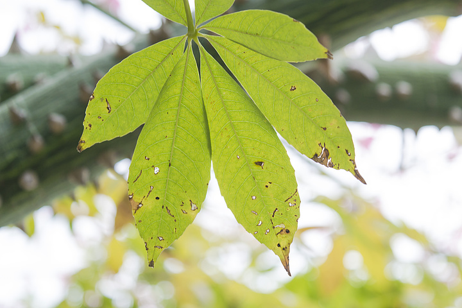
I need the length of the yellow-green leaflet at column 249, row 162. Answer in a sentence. Based on the photo, the length of the yellow-green leaflet at column 249, row 162 is estimated at 4.4 inches.
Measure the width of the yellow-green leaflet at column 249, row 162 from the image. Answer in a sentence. To grasp the yellow-green leaflet at column 249, row 162, the gripper must open about 1.3 inches.
